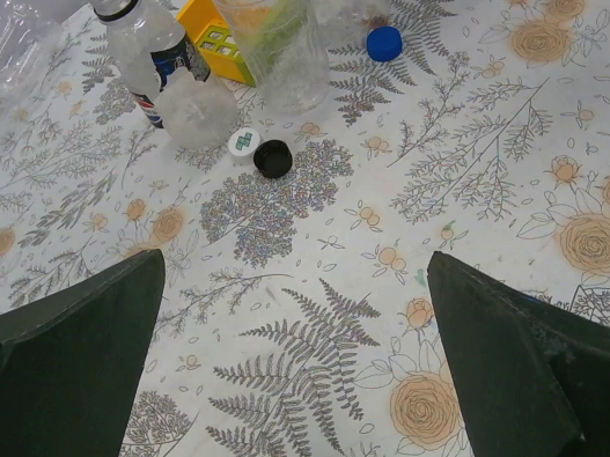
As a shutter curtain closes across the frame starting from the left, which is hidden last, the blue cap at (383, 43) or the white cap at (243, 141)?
The blue cap
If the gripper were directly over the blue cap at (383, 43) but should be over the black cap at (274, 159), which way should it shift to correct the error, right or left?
Left
